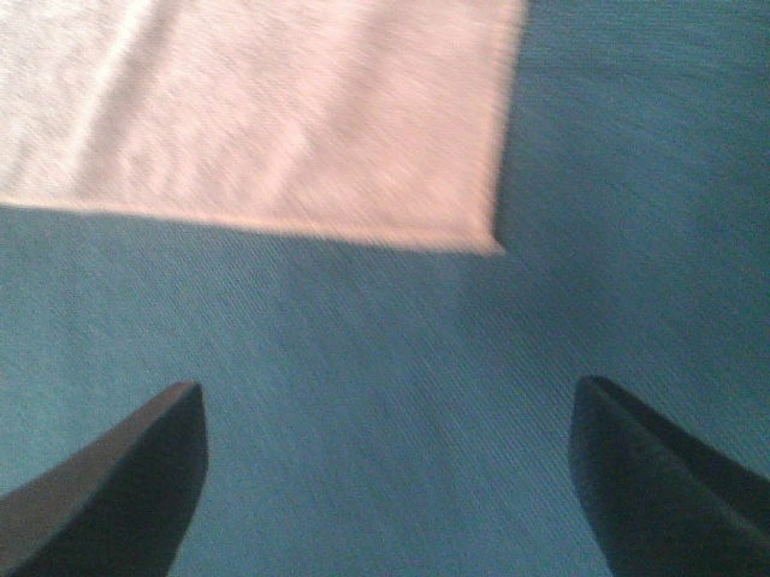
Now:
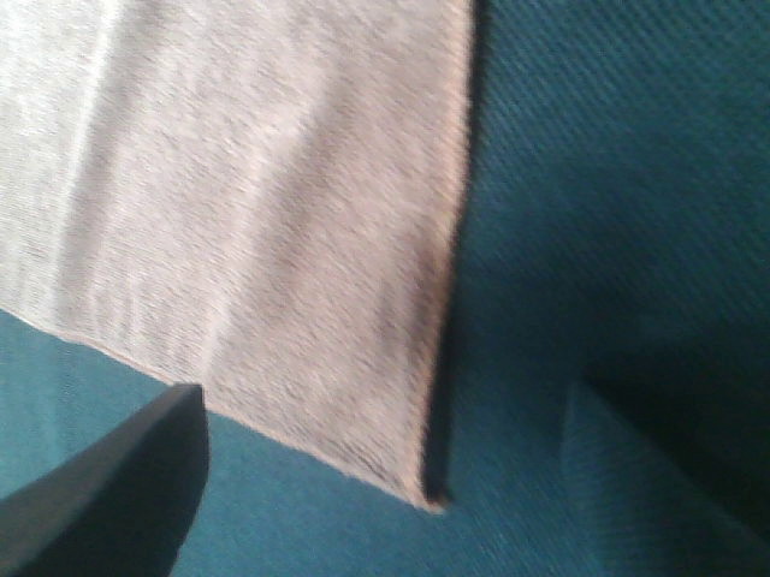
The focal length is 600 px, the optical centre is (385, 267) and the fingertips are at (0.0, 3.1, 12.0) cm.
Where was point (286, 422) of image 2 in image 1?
[362, 214]
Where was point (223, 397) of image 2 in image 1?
[294, 210]
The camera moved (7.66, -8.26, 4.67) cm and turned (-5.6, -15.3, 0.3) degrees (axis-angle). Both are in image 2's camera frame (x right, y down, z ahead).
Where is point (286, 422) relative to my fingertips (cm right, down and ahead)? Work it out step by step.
Same point in image 1: (362, 214)
Lens distortion: small
Corrected for the turn = (362, 214) rotated by (5.6, 15.3, -0.3) degrees = (525, 151)
Parallax in y = 151 − 422 = -271 px
Pixels from centre = 151 − 267 = -116 px
Depth = (focal length × move down − pixels from centre × move ahead) ÷ parallax = (600 × (-8.26) − (-116) × 4.67) ÷ (-271) = (-4956 − (-541.72)) ÷ (-271) = -4414.28 ÷ (-271) = 16.3 cm
Right of the camera = (x − centre x) × depth ÷ focal length = (286 − 385) × 16.3 ÷ 600 = -2.7 cm
Down from the camera = (y − centre y) × depth ÷ focal length = (422 − 267) × 16.3 ÷ 600 = 4.2 cm
From the fingertips = (right, down, depth) − fingertips = (-2.7, 4.2, 16.3) − (0.0, 3.1, 12.0) = (-2.7, 1.1, 4.3) cm
Is that point where the fingertips would close? no
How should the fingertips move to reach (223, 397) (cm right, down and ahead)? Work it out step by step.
Same point in image 1: (294, 210)
Lens distortion: small
Corrected for the turn = (294, 210) rotated by (5.6, 15.3, -0.3) degrees = (455, 150)
Parallax in y = 150 − 397 = -247 px
Pixels from centre = 150 − 267 = -117 px
Depth = (focal length × move down − pixels from centre × move ahead) ÷ parallax = (600 × (-8.26) − (-117) × 4.67) ÷ (-247) = (-4956 − (-546.39)) ÷ (-247) = -4409.61 ÷ (-247) = 17.9 cm
Right of the camera = (x − centre x) × depth ÷ focal length = (223 − 385) × 17.9 ÷ 600 = -4.8 cm
Down from the camera = (y − centre y) × depth ÷ focal length = (397 − 267) × 17.9 ÷ 600 = 3.9 cm
From the fingertips = (right, down, depth) − fingertips = (-4.8, 3.9, 17.9) − (0.0, 3.1, 12.0) = (-4.8, 0.8, 5.9) cm
Is that point where the fingertips would close? no
